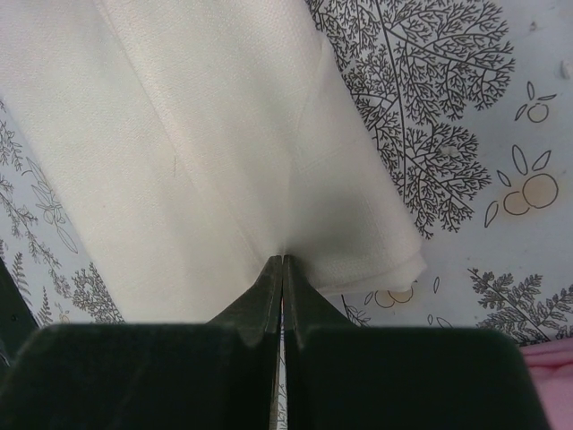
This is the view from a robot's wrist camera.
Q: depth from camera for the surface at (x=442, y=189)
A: Somewhere near 0.124 m.
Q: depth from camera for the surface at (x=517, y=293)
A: Somewhere near 0.124 m.
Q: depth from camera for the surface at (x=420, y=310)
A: Somewhere near 0.140 m.
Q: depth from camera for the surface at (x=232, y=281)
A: Somewhere near 0.161 m.
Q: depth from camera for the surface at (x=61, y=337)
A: Somewhere near 0.034 m.
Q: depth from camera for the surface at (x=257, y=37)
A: Somewhere near 0.123 m.
